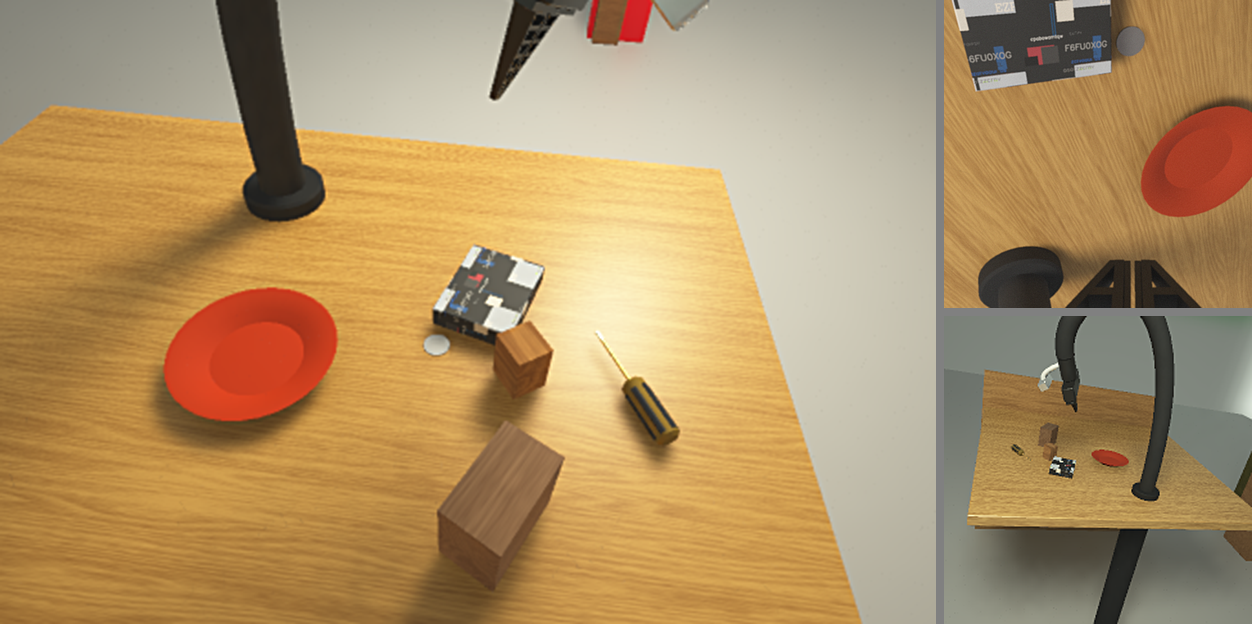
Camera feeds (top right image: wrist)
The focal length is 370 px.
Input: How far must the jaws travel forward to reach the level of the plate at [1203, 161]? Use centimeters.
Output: I'd say 28 centimeters.
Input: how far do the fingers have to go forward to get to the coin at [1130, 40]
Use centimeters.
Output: Approx. 21 centimeters.
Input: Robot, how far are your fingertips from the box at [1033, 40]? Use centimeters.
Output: The box at [1033, 40] is 18 centimeters away.
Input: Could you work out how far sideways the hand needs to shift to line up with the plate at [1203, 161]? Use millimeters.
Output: Best guess: 79 millimeters to the right.
